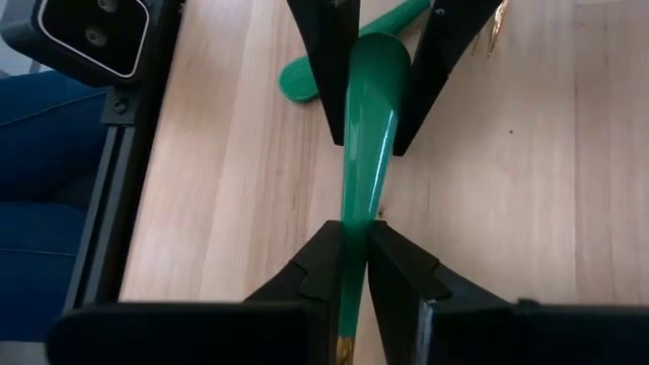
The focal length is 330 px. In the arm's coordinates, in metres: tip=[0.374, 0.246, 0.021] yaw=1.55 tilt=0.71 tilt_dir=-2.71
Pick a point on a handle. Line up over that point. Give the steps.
Handle: at (354, 203)
Where the gripper would land: (369, 242)
Gap right in the image: about 0.003 m
Gap up in the image: about 0.009 m
Image right, in the arm's axes = (cos(yaw), sin(yaw)) = (cos(1.55), sin(1.55)) = (0.021, 1.000)
Image up, in the arm's axes = (-sin(yaw), cos(yaw)) = (-1.000, 0.021)
Move = gap right * image right + gap up * image up = 0.003 * (0.021, 1.000) + 0.009 * (-1.000, 0.021) = (-0.009, 0.003) m
Target = tip + move = (0.374, 0.246) + (-0.009, 0.003) = (0.365, 0.249) m
Length of the move = sqrt((-0.009)^2 + 0.003^2) = 0.009 m
Lined up already (within 0.02 m)? 0.009 < 0.02, so yes
